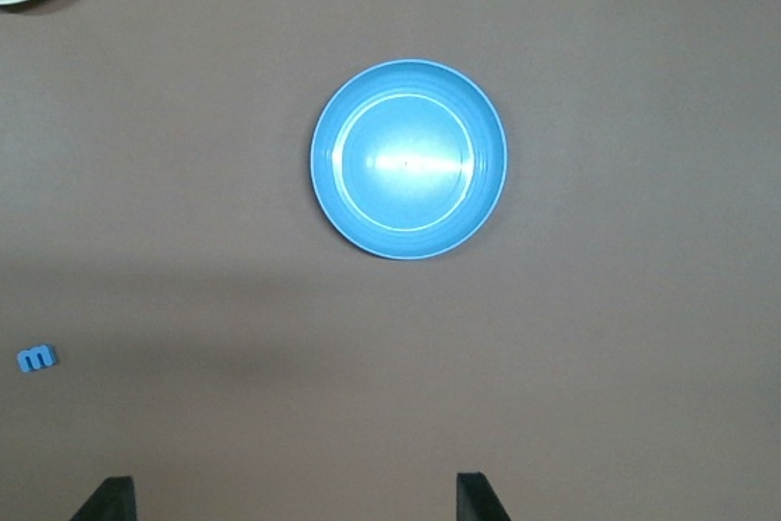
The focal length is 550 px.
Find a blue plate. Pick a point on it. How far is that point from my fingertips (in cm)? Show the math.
Where the fingertips would meet: at (297, 482), depth ~ 16.4 cm
Blue plate: at (410, 137), depth ~ 56.0 cm
Ahead = object depth - fingertip depth = 56.0 - 16.4 = 39.6 cm
Right of the fingertips ~ 9.0 cm
Down from the fingertips ~ -21.1 cm
Straight-line distance = sqrt(ahead**2 + right**2 + down**2) = sqrt(39.6**2 + 9.0**2 + (-21.1)**2) = 45.8 cm
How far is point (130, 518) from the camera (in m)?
0.15
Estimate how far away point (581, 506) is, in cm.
61.5
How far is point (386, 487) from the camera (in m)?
0.61
